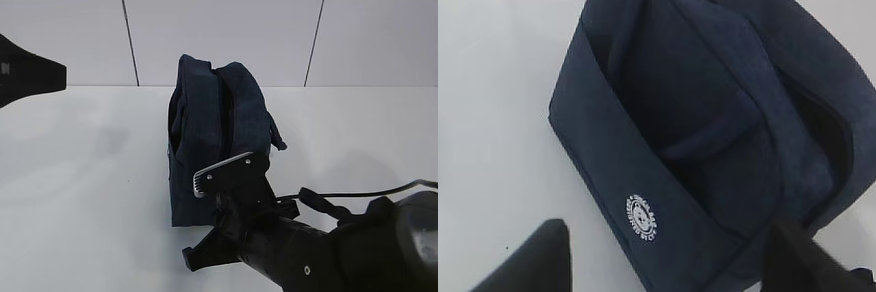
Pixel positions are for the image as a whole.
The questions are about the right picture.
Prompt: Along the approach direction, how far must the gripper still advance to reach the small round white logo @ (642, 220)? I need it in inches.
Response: approximately 8.2 in

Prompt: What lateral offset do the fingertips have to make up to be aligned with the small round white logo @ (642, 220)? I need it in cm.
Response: left by 1.4 cm

